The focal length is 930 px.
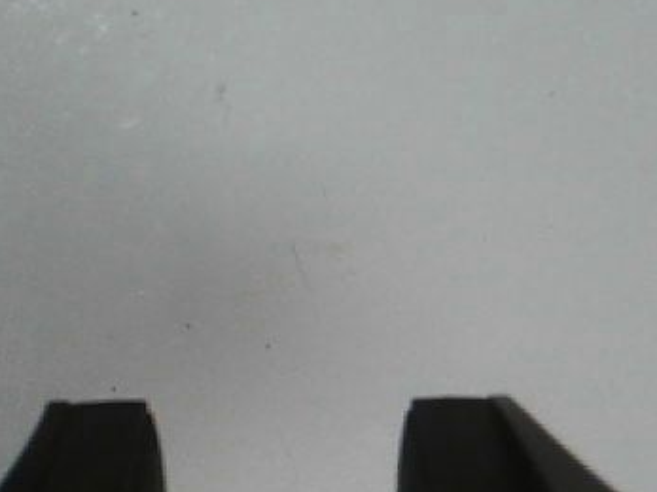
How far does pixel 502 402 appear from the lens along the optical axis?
4.26 inches

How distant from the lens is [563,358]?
299mm

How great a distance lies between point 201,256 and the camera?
28.5 cm

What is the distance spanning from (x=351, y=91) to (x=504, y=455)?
220mm

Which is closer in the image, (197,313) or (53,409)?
(53,409)

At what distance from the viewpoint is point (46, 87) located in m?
0.286

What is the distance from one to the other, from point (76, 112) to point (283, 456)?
12.3 centimetres

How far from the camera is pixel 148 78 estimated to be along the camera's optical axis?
29.2cm

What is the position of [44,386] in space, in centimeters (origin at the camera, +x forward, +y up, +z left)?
(27.1, -4.2, 8.4)

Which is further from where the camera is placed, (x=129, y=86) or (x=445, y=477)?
(x=129, y=86)

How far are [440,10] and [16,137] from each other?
0.473 ft

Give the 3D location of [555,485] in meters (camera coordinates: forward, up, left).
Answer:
(0.086, -0.021, -0.020)

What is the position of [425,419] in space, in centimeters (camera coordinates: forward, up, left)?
(10.2, -1.9, -1.0)

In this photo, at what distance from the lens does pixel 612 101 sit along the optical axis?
317 millimetres

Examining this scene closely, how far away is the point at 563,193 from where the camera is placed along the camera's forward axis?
0.308 m

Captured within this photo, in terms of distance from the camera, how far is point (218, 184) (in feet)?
0.951

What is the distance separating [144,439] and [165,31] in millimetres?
219

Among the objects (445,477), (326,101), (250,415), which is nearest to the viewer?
(445,477)

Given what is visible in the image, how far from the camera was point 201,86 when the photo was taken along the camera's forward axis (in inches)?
11.59

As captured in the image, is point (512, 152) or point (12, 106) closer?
point (12, 106)

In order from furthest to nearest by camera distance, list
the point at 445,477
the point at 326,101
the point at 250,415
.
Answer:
the point at 326,101, the point at 250,415, the point at 445,477

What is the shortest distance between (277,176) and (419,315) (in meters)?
0.062

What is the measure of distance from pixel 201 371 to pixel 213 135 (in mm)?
74
